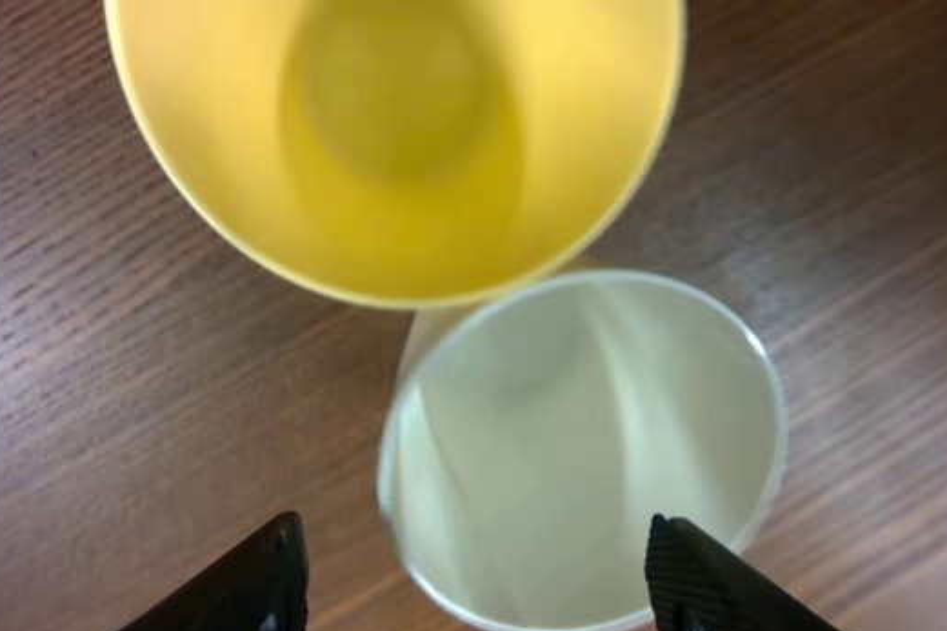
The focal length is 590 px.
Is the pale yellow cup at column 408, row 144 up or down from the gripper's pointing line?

up

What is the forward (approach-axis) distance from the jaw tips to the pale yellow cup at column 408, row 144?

approximately 9.4 cm

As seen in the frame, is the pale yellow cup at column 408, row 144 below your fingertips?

no

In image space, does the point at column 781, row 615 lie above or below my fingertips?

below

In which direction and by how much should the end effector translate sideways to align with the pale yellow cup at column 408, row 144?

2.3 cm to the left

